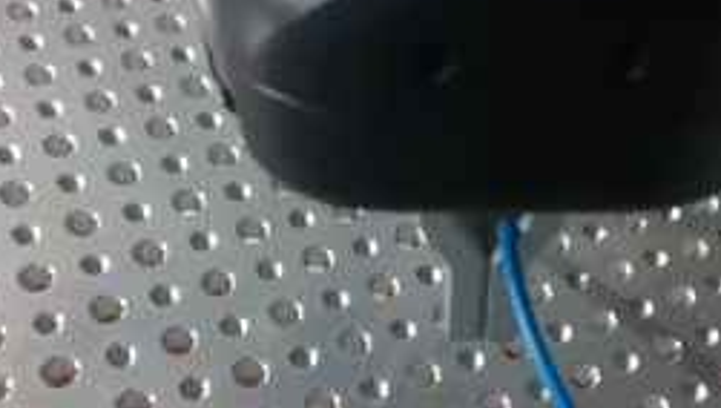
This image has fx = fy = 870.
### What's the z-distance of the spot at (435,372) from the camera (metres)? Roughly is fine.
0.23 m.

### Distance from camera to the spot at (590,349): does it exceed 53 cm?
No.

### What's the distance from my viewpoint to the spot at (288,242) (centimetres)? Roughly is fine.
25 cm.

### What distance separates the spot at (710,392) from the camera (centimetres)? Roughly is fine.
23 cm.

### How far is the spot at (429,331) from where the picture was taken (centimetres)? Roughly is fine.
23 cm.

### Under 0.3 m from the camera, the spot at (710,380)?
Yes.

